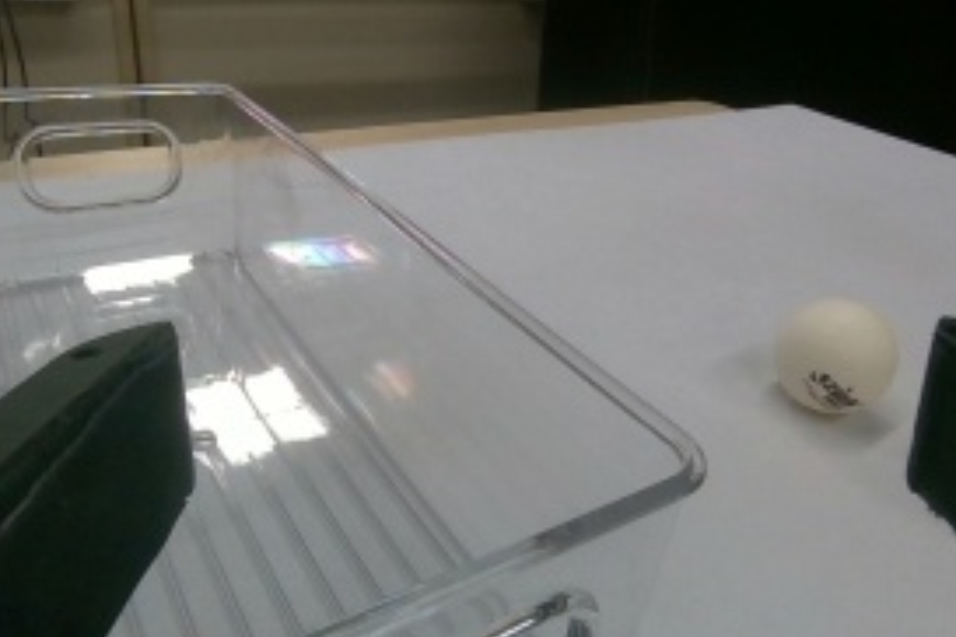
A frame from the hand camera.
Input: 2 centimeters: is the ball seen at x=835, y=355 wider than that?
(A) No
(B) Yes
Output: B
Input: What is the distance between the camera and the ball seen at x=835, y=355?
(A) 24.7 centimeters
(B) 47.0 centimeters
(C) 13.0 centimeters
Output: A
